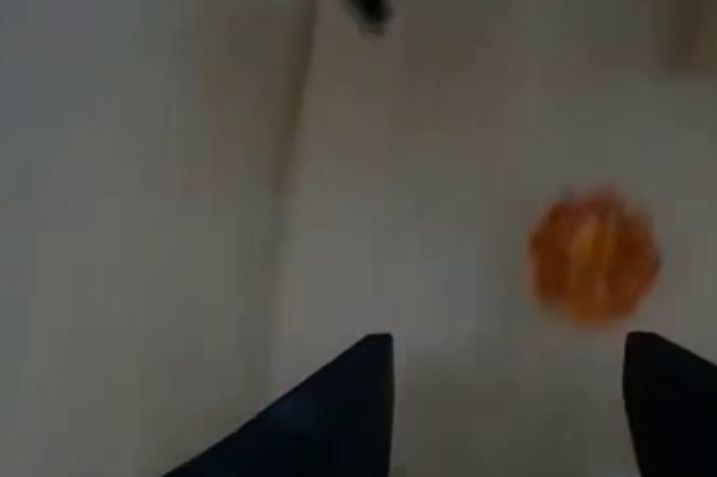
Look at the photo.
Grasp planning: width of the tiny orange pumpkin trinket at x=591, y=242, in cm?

approximately 2 centimeters

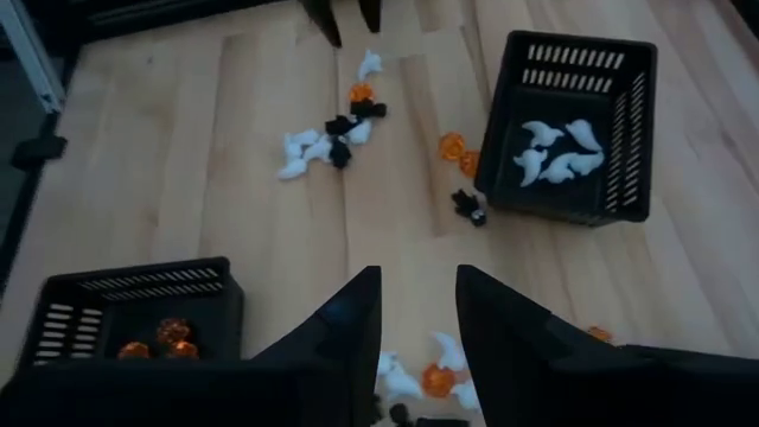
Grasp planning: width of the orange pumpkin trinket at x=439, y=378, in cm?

approximately 2 centimeters

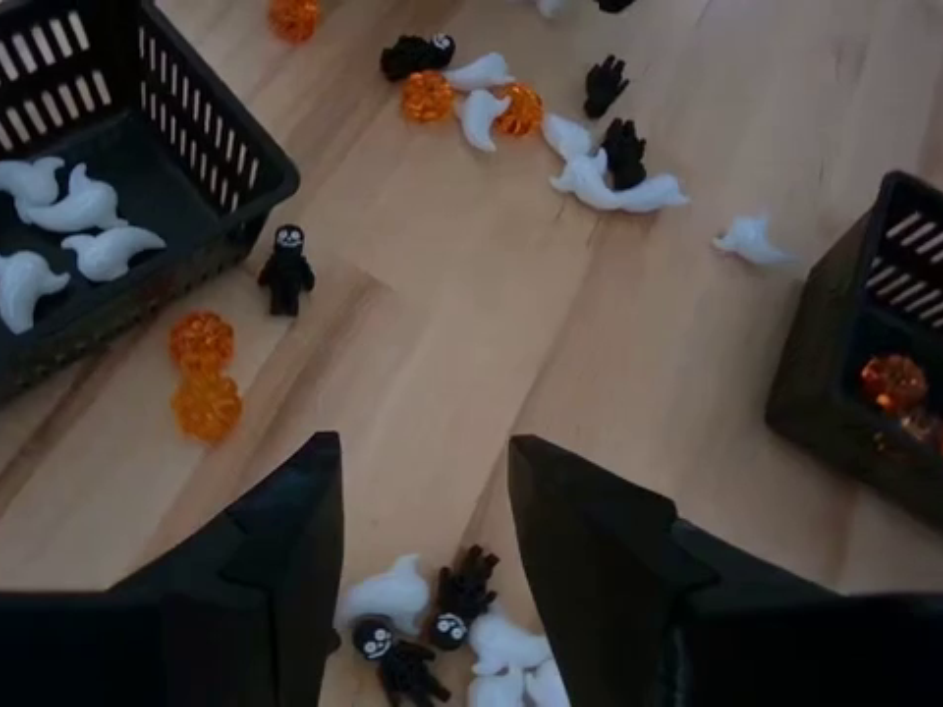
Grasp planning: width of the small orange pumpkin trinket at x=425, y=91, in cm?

approximately 2 centimeters

